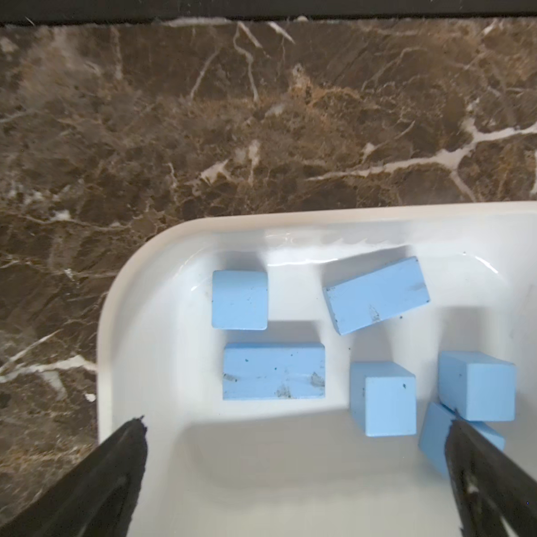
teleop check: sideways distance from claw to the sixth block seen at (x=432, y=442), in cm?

right 8.4 cm

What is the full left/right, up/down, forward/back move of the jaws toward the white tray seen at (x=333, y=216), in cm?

right 1.6 cm, up 4.7 cm, forward 6.4 cm

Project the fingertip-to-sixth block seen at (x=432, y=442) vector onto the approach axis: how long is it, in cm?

5.7 cm

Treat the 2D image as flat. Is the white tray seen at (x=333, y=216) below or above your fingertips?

above

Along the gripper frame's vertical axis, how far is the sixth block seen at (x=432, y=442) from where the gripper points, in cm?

down 8.6 cm

